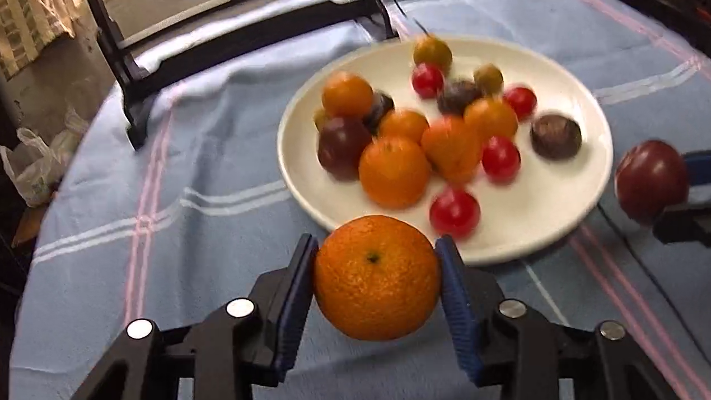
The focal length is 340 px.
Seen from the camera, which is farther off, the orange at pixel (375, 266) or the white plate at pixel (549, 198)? Probably the white plate.
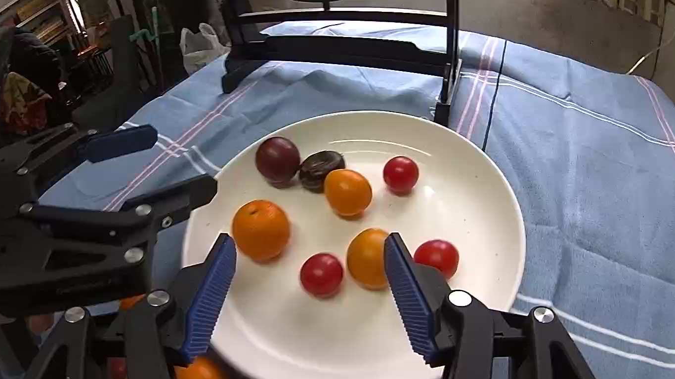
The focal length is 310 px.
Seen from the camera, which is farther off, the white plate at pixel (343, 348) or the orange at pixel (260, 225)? Probably the orange.
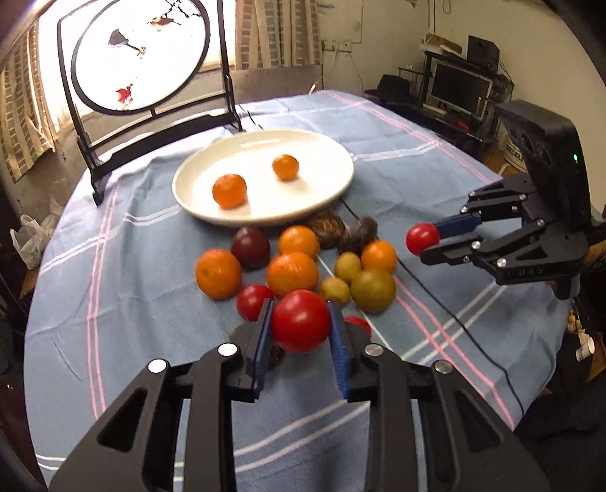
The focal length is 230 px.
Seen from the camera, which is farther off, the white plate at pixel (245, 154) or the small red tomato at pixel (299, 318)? Probably the white plate.
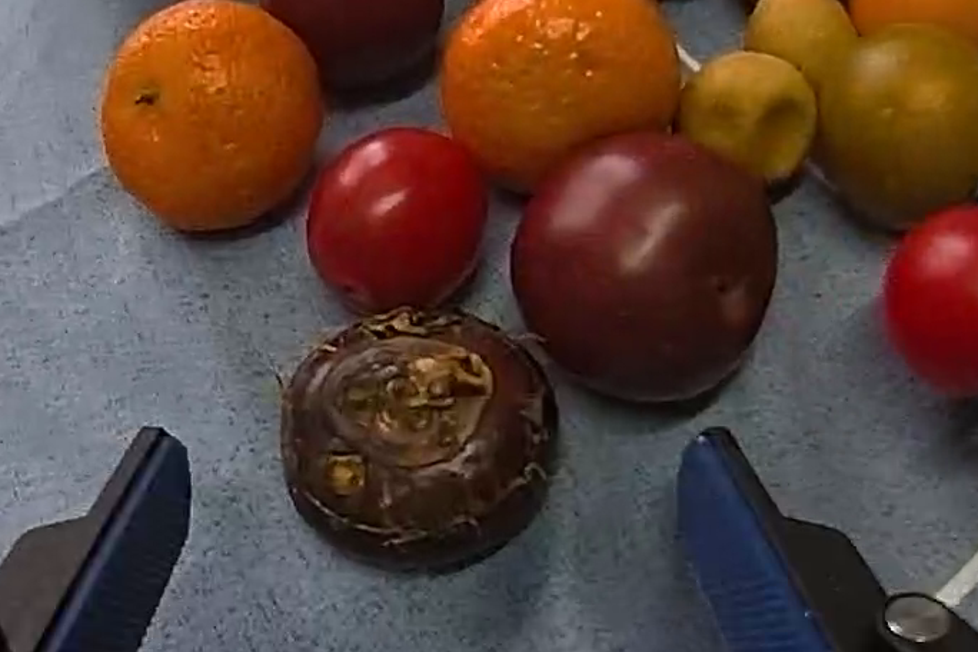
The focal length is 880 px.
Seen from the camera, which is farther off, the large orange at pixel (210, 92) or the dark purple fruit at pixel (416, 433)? Probably the large orange.
